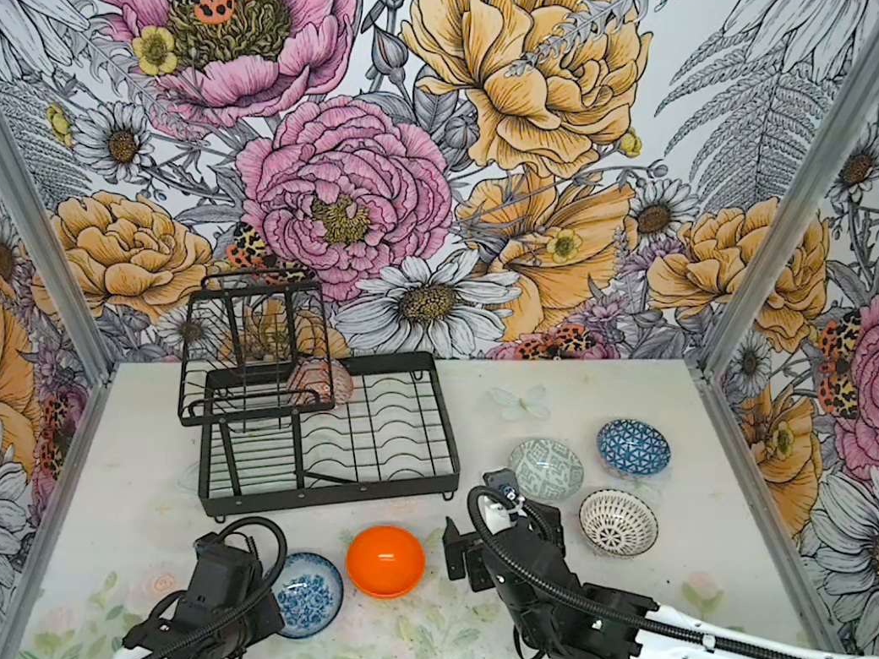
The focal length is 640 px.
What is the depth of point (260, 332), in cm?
121.9
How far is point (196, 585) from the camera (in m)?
0.677
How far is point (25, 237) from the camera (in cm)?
101.1
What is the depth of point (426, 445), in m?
1.086
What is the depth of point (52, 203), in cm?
101.3
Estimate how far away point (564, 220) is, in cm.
104.7
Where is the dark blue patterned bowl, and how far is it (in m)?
(634, 448), 1.090 m
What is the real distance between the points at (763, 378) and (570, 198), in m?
0.474
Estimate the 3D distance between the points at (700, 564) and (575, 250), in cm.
54.1
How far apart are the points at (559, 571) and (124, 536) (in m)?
0.703
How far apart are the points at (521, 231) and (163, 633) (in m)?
0.814
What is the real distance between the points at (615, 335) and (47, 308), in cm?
103.0
